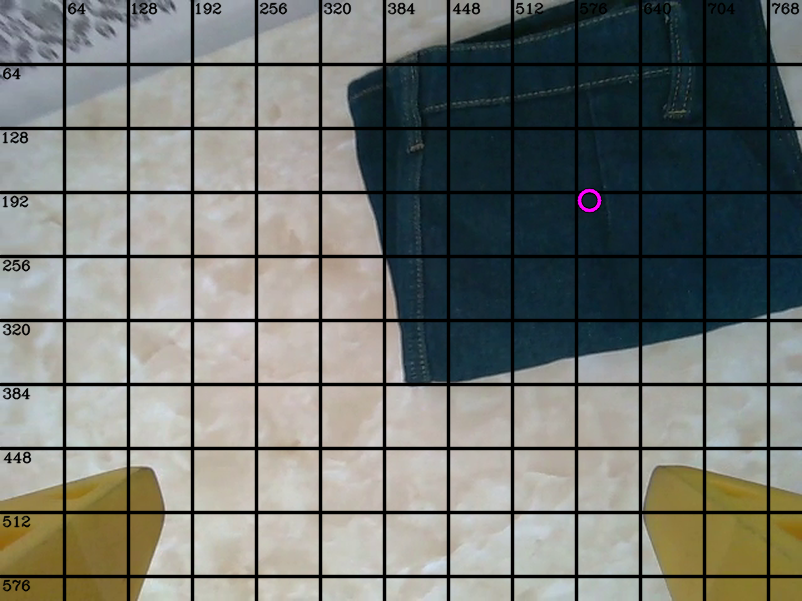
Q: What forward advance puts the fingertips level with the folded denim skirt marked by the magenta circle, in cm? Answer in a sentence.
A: Measured along the approach axis, the fingertips are short of the folded denim skirt marked by the magenta circle by 20.6 centimetres.
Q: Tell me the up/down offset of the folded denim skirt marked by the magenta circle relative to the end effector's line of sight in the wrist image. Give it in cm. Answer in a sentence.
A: The up/down offset of the folded denim skirt marked by the magenta circle from the tool axis, in the tool frame, is 0.5 centimetres up.
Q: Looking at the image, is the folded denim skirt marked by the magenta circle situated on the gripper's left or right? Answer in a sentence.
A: Relative to my fingers, the folded denim skirt marked by the magenta circle is on my right.
